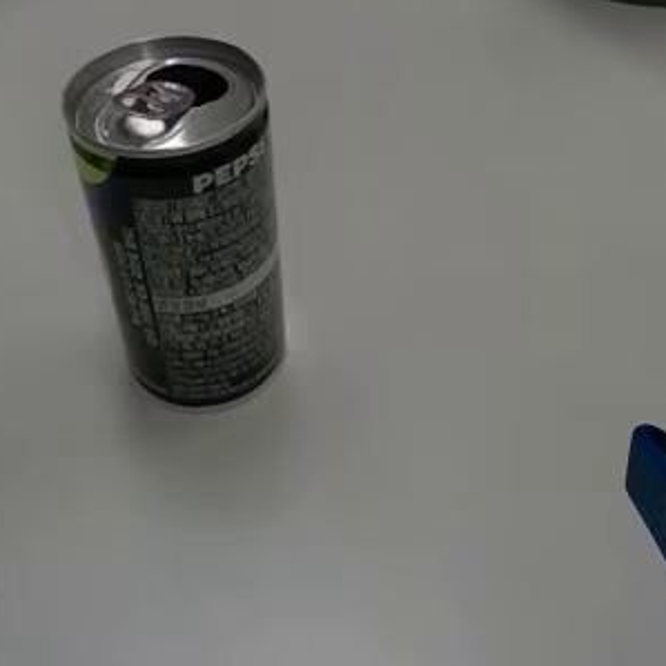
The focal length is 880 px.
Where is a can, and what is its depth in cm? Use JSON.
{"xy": [174, 170], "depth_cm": 20.8}
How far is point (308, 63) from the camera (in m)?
0.418
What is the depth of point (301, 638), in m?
0.219
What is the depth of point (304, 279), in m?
0.312
